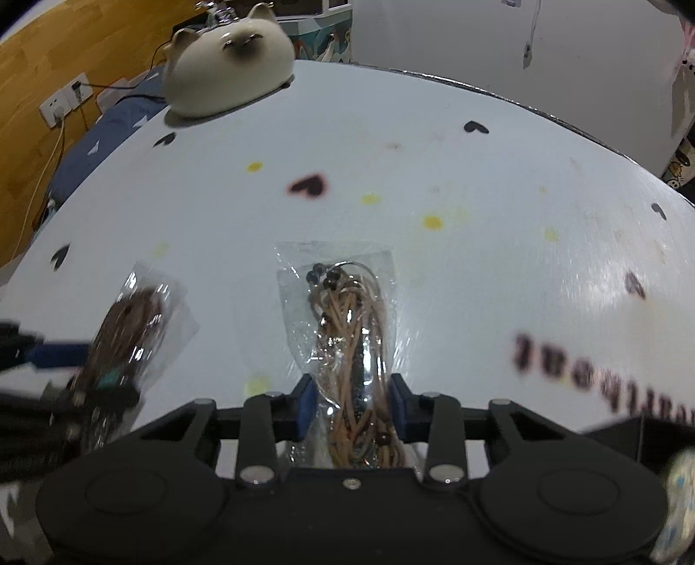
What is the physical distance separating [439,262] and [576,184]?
0.200 m

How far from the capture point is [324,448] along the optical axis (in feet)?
0.451

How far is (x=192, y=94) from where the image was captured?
284 millimetres

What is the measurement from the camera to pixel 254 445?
0.215 ft

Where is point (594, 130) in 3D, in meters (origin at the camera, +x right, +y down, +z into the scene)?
(0.752, -0.537, 0.698)

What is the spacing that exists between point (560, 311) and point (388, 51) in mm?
1023

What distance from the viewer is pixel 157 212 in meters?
0.240

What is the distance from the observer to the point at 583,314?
0.620ft

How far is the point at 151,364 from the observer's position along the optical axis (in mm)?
175

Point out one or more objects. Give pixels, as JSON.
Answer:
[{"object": "wire ring", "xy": [348, 330]}]

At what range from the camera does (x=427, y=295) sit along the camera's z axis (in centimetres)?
19.7

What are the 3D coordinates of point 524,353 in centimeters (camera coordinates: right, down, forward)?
(10.4, 3.2, 17.7)

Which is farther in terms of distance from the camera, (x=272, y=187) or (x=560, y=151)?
(x=560, y=151)

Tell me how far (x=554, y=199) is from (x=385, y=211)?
0.163 m

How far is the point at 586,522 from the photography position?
0.034 metres

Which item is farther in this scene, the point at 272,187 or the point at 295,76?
the point at 295,76

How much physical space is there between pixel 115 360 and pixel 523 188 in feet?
1.123
